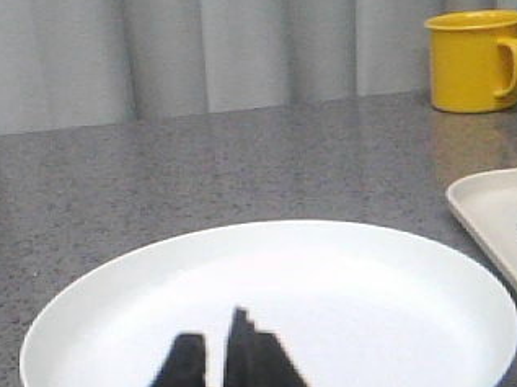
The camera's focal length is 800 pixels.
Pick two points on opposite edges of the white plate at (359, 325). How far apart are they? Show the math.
Physical size ≈ 18.0 cm
Edges: (26, 332), (516, 353)
Apparent size = √((516 - 26)² + (353 - 332)²) = 490 px
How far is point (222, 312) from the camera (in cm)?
36.0
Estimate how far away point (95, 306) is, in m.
0.35
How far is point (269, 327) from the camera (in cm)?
34.4
